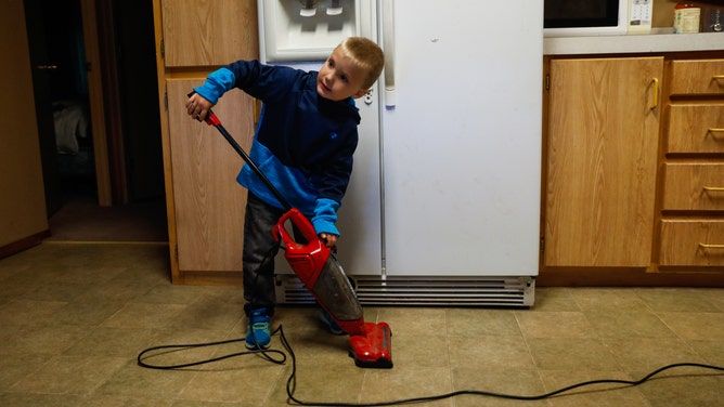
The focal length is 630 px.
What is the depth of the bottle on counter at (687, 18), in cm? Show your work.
Edge pixels: (687, 3), (687, 33)
True size ≈ 10.8 cm
Apparent size = 33 - 3 = 30 px
Distance from the camera = focal length · true size / apparent size = 630 · 10.8 / 30 = 226.8 cm
